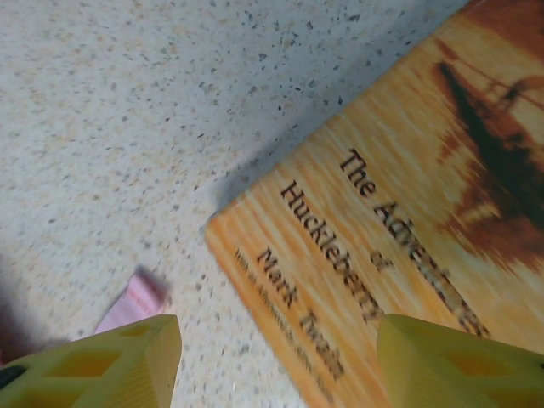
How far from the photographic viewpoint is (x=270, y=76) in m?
0.15

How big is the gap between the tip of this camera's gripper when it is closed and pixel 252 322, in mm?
73

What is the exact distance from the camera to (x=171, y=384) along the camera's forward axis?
0.286 ft

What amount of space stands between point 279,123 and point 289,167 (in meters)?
0.03

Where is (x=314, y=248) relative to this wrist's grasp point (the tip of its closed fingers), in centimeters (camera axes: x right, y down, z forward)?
(1.4, -1.9, 3.3)

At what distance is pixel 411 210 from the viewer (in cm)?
11.2

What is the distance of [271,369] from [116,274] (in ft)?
0.33

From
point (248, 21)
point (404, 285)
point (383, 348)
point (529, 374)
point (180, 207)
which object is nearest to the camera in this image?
point (529, 374)

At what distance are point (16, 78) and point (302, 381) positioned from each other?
0.23 meters

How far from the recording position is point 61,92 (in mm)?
188

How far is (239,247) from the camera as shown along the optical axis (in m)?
0.14

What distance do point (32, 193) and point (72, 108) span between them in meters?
0.06

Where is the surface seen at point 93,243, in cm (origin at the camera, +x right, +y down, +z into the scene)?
(-10.3, 2.1, 19.0)

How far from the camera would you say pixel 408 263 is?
4.46 inches

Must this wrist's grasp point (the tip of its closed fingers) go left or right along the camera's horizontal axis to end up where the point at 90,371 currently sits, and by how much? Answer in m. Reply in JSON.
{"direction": "left", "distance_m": 0.042}

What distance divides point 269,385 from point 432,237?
4.23 inches

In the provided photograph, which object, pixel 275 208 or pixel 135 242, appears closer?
pixel 275 208

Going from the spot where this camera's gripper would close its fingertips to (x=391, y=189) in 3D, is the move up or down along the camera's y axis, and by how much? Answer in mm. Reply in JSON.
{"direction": "up", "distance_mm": 41}

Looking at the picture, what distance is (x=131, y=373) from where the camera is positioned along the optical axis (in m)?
0.06

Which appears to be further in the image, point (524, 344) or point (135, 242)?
point (135, 242)

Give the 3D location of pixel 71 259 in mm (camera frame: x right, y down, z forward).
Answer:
(-120, 31, 197)

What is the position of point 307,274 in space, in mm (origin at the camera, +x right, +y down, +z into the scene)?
(13, 25, 127)

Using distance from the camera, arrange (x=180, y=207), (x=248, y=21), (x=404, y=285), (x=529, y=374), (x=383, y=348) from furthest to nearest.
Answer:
(x=180, y=207) > (x=248, y=21) > (x=404, y=285) > (x=383, y=348) > (x=529, y=374)

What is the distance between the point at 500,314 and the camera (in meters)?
0.10

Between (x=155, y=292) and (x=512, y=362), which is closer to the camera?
(x=512, y=362)

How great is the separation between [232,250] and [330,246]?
0.04 metres

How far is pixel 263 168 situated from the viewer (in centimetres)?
15.2
